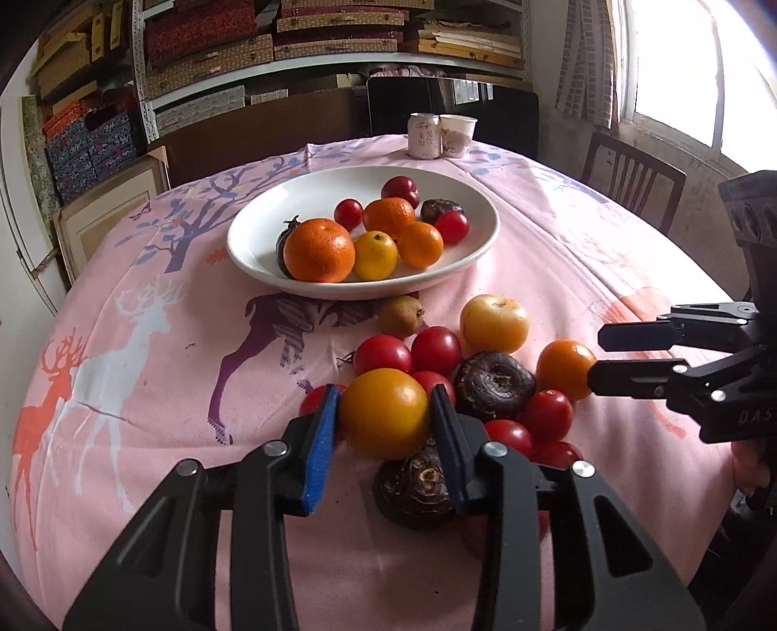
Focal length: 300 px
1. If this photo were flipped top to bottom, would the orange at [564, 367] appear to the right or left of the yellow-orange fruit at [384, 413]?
right
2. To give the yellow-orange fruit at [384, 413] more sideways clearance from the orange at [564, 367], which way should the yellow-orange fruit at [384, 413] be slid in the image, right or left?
left
